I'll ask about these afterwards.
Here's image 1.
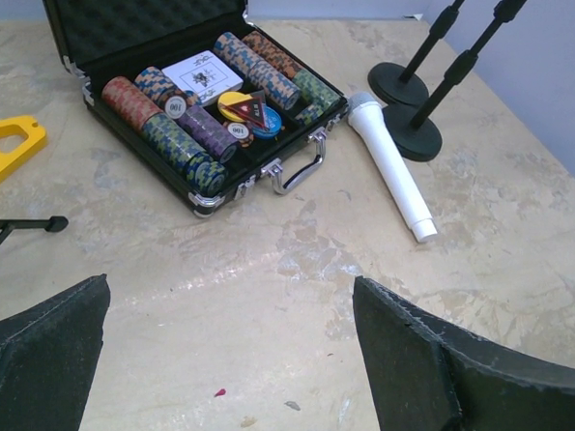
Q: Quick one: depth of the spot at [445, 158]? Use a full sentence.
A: In camera coordinates, the spot at [445, 158] has a depth of 664 mm.
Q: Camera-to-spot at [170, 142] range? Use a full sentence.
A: The camera's distance to the spot at [170, 142] comes out to 432 mm.
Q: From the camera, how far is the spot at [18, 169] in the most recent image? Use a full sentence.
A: The spot at [18, 169] in the most recent image lies at roughly 399 mm from the camera.
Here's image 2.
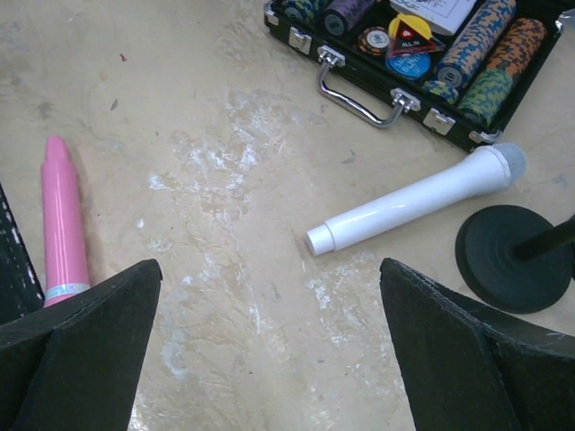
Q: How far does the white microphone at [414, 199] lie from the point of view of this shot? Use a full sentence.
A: The white microphone at [414, 199] appears at a camera distance of 377 mm.
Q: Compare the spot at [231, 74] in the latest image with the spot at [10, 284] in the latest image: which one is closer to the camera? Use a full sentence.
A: Checking the spot at [231, 74] in the latest image against the spot at [10, 284] in the latest image, the one with less depth is the spot at [10, 284] in the latest image.
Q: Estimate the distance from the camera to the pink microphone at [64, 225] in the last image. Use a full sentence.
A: The picture puts the pink microphone at [64, 225] in the last image at a depth of 348 mm.
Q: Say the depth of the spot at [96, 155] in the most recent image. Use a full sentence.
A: The depth of the spot at [96, 155] in the most recent image is 410 mm.
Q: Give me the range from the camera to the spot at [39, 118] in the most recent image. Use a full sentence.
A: The camera is separated from the spot at [39, 118] in the most recent image by 422 mm.
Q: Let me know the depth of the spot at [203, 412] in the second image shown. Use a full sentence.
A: Measured from the camera, the spot at [203, 412] in the second image shown is 328 mm away.
